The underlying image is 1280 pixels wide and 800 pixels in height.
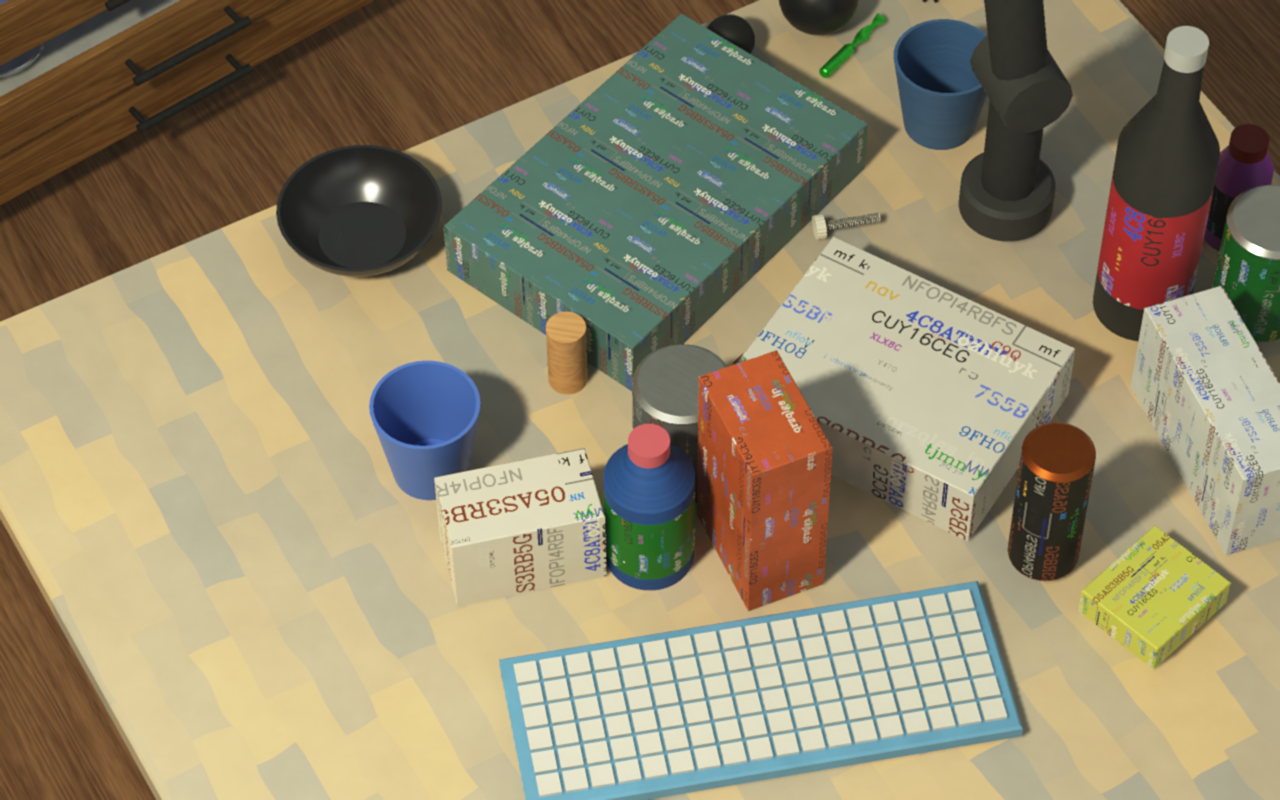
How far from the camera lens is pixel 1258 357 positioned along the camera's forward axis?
2.482m

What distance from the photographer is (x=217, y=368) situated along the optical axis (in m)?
2.607

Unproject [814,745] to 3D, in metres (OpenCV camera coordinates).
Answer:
(0.124, 0.245, 2.378)

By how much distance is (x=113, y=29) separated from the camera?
12.318 ft

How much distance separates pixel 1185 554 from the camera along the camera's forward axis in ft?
8.074

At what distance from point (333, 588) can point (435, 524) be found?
93 millimetres

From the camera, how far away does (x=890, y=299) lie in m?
2.567

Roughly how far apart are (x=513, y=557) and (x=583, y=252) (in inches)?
11.26

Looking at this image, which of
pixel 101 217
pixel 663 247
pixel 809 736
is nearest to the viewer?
pixel 809 736

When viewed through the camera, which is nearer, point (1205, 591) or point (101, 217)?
point (1205, 591)

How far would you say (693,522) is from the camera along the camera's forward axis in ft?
8.046

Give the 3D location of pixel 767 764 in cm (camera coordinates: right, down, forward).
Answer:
(9.0, 25.8, 237.2)

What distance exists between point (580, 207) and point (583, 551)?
31.6 centimetres

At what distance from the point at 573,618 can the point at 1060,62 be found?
0.682 metres

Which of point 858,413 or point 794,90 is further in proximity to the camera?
point 794,90

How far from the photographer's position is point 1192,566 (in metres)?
2.454

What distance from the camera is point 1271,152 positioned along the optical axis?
389.2 cm
